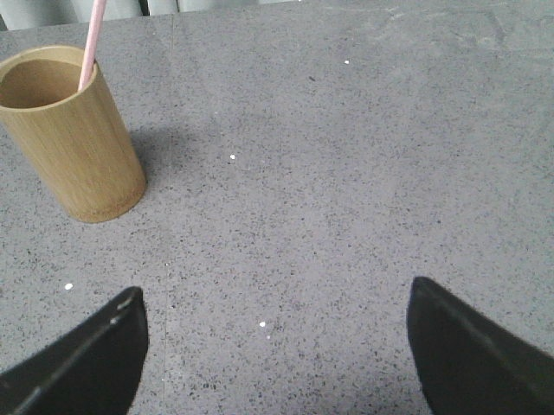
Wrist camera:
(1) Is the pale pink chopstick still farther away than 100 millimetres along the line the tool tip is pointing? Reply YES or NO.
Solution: YES
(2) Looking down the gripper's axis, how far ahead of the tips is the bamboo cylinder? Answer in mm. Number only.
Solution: 201
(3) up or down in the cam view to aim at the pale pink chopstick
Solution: up
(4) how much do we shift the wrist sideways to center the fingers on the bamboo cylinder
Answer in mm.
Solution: left by 148
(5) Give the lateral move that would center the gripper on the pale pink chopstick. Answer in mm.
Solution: left by 137
